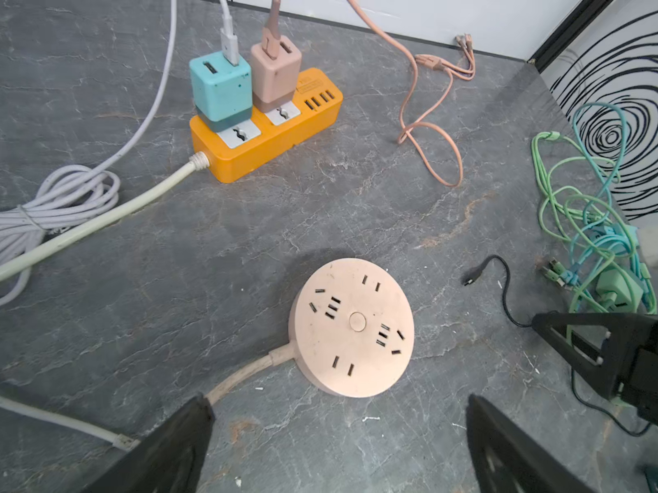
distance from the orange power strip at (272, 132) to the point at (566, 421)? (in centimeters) approx. 39.4 cm
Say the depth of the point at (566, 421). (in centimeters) approx. 26.7 cm
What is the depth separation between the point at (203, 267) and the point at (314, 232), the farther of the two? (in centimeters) approx. 4.0 cm
